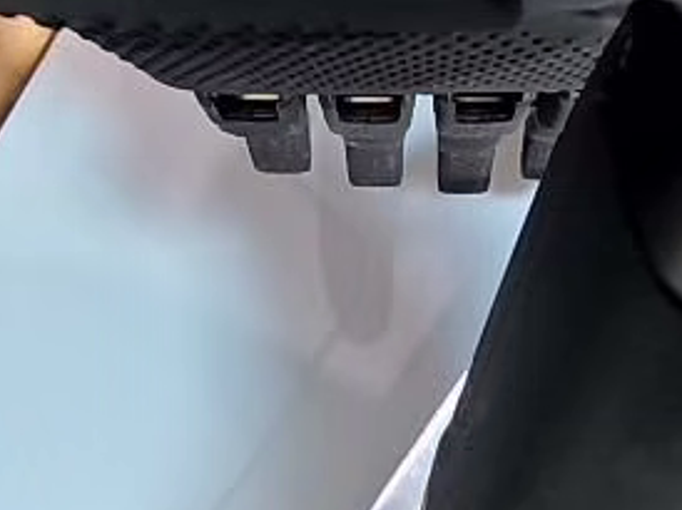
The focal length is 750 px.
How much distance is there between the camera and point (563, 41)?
7.5cm

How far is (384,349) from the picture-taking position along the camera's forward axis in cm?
20.7

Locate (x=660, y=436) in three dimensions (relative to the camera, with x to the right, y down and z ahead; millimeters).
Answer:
(30, 17, 68)

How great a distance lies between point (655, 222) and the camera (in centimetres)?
6.1

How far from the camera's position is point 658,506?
0.072 meters

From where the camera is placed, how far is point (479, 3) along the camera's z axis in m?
0.063

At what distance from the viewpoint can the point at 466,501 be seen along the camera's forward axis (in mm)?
87

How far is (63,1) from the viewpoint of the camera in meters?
0.071

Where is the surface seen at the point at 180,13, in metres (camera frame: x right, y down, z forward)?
(-0.015, -0.022, 0.070)

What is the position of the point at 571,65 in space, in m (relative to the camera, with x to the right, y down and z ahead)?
(0.025, -0.021, 0.082)

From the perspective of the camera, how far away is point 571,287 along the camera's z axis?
0.229 ft

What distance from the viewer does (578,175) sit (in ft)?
0.221
